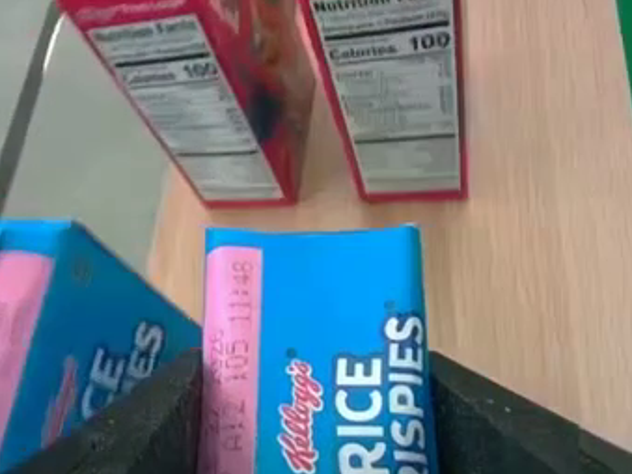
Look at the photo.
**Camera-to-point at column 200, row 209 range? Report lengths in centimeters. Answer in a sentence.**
I'd say 26.8 cm.

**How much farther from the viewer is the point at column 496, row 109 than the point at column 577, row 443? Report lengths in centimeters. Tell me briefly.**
18.8 cm farther.

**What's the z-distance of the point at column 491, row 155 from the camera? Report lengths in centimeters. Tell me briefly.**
Around 25.0 cm.

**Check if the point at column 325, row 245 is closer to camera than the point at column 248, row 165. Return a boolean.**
True

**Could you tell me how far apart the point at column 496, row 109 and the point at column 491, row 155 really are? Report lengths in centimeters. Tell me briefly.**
Roughly 2.3 cm.

